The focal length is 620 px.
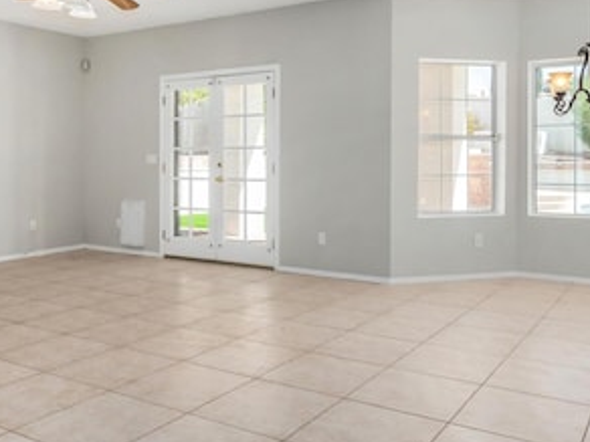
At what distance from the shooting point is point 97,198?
796cm

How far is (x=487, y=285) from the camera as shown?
19.1 ft

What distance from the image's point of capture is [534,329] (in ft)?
14.5

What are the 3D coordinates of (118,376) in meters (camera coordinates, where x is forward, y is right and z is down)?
(3.56, -0.97, 0.83)

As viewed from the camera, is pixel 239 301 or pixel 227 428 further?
pixel 239 301

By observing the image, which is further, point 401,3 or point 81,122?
point 81,122

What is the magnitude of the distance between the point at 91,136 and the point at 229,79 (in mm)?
2222

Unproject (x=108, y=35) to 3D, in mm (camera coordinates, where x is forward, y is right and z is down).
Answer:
(7625, -2351, -2343)

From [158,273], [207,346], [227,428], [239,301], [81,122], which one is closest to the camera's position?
[227,428]

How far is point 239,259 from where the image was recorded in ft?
22.7

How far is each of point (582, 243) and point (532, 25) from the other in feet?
7.01

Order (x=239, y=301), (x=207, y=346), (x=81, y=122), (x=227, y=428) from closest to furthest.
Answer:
1. (x=227, y=428)
2. (x=207, y=346)
3. (x=239, y=301)
4. (x=81, y=122)

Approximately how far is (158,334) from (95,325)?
523 millimetres

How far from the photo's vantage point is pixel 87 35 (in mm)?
7680

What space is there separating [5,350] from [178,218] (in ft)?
11.6

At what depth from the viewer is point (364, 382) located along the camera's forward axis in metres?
3.47

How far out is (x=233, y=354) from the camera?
13.0ft

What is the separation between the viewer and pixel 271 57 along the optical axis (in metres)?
6.43

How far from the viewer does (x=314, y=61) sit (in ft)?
20.2

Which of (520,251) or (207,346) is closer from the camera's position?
(207,346)

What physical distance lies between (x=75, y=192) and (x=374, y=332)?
502 cm

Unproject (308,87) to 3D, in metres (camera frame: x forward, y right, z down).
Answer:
(6.23, 0.13, -1.37)

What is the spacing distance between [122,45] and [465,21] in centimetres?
417
